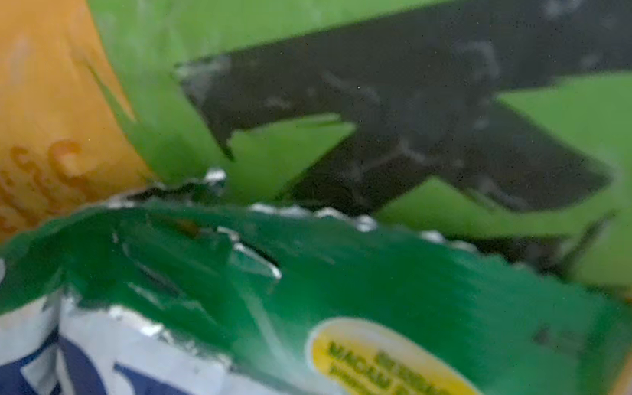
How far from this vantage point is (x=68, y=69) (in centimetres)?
6.6

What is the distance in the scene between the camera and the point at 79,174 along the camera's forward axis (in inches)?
2.79

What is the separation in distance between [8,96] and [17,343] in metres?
0.04

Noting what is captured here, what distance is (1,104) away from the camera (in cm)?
6.7

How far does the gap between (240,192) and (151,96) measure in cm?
1.8

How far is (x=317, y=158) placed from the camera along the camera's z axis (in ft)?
0.22

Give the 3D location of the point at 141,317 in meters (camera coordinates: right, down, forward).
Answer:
(-0.024, 0.015, 0.067)

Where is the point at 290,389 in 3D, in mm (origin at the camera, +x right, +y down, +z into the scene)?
(-4, 24, 71)

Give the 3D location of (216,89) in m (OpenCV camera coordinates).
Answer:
(-0.013, -0.013, 0.065)

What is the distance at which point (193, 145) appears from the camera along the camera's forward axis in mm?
68

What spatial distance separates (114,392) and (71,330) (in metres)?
0.01

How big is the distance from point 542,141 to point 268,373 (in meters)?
0.04

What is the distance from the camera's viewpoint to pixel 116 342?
0.07 meters

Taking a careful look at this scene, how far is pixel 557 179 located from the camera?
6.5 cm

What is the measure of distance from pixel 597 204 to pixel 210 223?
0.144 feet

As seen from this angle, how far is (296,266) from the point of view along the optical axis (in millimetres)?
70

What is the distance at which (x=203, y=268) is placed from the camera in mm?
69
